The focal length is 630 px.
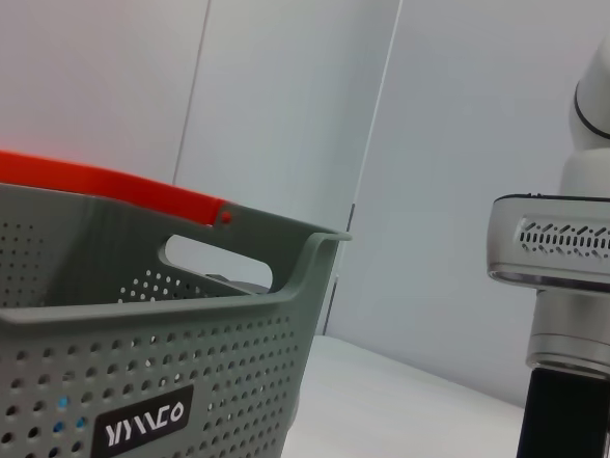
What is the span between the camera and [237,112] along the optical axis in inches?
26.62

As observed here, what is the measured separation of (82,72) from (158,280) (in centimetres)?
17.7

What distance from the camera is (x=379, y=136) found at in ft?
3.075

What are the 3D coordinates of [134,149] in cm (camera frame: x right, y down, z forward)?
(-15.3, -7.2, 57.3)

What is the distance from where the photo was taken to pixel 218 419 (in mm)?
328

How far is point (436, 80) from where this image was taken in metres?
0.900

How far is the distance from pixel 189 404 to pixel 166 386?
0.022m

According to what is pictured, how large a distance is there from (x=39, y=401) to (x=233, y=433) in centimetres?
14.2

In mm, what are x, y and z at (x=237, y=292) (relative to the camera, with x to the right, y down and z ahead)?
(-52, 49, 485)

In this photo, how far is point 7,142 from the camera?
47.3 cm

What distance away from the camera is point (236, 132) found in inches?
26.86

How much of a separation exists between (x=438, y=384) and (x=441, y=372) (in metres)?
0.060

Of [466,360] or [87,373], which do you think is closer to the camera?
[87,373]

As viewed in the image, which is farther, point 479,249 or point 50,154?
point 479,249

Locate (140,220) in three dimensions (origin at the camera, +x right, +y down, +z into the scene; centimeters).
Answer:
(-13.6, -0.7, 52.6)

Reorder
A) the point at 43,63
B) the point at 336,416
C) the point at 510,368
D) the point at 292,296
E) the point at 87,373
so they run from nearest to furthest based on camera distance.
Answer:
the point at 87,373, the point at 292,296, the point at 43,63, the point at 336,416, the point at 510,368

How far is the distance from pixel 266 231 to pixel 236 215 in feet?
0.114

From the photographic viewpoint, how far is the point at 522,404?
0.834m

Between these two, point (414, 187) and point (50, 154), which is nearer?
point (50, 154)

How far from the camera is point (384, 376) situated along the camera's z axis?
2.662ft

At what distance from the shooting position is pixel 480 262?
0.864 meters

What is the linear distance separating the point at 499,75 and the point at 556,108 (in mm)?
88

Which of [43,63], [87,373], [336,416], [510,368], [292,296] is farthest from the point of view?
[510,368]
